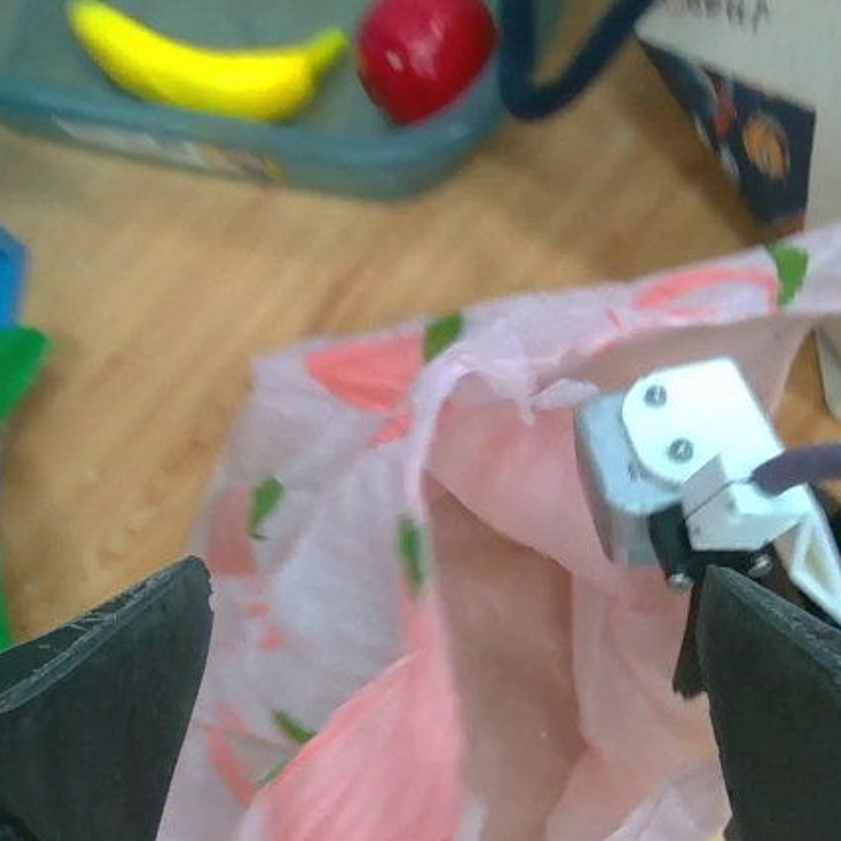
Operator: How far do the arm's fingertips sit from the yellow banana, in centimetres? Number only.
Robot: 40.4
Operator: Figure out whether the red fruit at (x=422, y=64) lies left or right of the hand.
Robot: left
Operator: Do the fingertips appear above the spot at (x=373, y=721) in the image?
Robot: yes
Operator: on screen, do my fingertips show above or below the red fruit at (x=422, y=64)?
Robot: below
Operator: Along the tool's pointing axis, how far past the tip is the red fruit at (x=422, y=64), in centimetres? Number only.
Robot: 34.1
